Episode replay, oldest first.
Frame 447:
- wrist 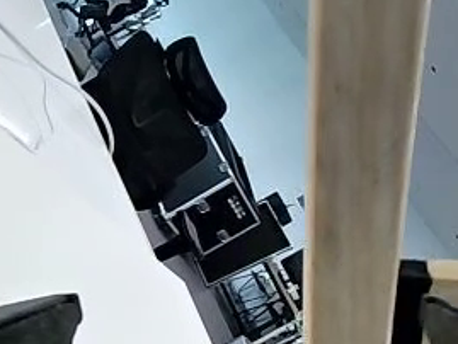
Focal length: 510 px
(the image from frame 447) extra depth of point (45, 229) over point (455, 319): 423 millimeters
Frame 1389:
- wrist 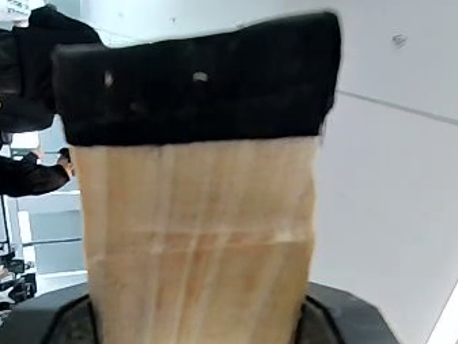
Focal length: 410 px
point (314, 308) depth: 74 millimeters
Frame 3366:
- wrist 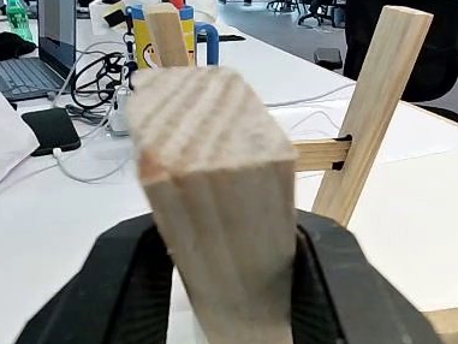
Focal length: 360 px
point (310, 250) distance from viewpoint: 72 millimeters
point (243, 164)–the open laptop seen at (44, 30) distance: 1066 millimeters
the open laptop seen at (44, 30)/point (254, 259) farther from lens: The open laptop seen at (44, 30)
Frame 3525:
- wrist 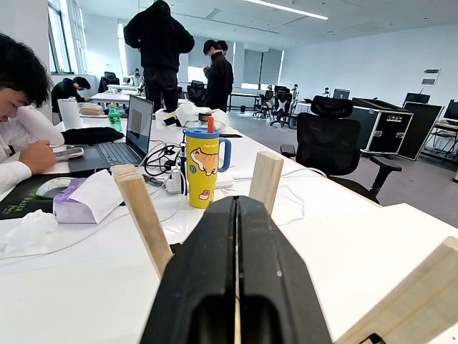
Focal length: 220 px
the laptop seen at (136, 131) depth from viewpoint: 942 millimeters
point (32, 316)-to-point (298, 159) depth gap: 1306 millimeters
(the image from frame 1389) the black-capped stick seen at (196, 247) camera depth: 74 millimeters
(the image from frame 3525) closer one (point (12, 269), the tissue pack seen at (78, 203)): Point (12, 269)
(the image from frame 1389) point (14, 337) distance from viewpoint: 60 millimeters
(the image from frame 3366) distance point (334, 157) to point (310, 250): 123 millimeters
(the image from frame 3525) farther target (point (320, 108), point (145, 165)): Point (320, 108)
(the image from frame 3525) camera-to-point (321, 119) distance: 1634 millimeters
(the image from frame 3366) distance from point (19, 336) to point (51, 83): 881 millimeters
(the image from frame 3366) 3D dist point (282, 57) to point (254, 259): 1057 millimeters
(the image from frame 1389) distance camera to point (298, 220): 75 millimeters
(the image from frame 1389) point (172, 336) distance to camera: 78 millimeters
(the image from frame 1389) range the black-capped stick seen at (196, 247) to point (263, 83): 30 millimeters
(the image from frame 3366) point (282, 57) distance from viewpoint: 1059 millimeters
